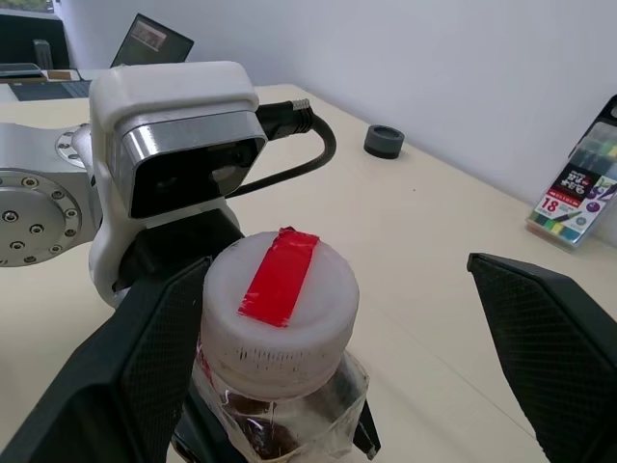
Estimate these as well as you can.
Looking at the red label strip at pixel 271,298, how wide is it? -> 1.2 centimetres
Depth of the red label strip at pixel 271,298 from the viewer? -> 9.6 centimetres
